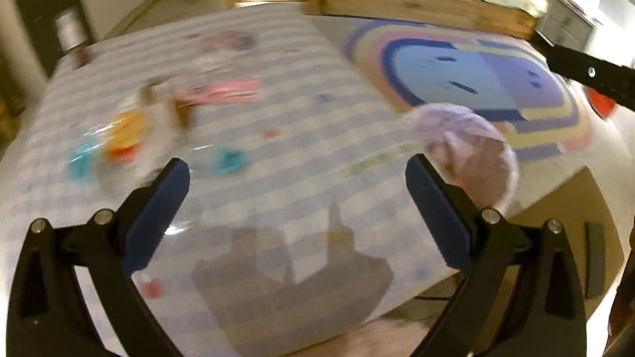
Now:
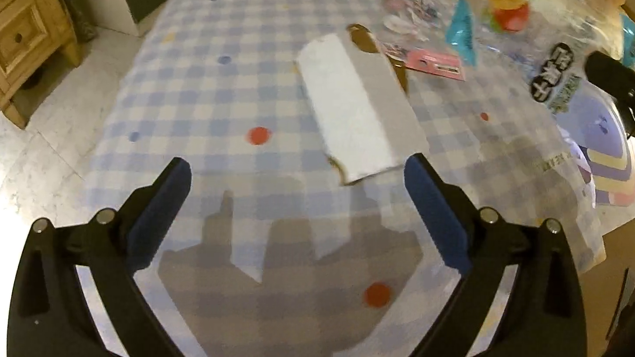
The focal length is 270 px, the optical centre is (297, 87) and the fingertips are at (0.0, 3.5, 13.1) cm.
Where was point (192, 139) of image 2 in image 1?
[56, 186]
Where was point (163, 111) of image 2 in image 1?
[41, 169]
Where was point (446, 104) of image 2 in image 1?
[225, 131]
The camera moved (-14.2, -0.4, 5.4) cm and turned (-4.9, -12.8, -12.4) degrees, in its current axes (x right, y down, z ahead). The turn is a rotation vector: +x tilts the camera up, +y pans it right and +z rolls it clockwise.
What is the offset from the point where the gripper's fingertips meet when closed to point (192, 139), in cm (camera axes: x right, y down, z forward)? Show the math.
Same point in image 1: (56, 186)
Lens distortion: too large to triangulate
Estimated depth ~ 17.7 cm
Right of the camera ~ -7.4 cm
Down from the camera ~ 3.7 cm
Offset = (right, down, depth) - fingertips = (-7.4, 3.7, 17.7) - (0.0, 3.5, 13.1) = (-7.4, 0.2, 4.6) cm
Is that point where the fingertips would close? no
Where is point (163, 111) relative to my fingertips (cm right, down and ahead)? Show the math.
Same point in image 1: (41, 169)
Lens distortion: too large to triangulate
Estimated depth ~ 19.3 cm
Right of the camera ~ -10.5 cm
Down from the camera ~ 1.9 cm
Offset = (right, down, depth) - fingertips = (-10.5, 1.9, 19.3) - (0.0, 3.5, 13.1) = (-10.5, -1.6, 6.2) cm
Is that point where the fingertips would close? no
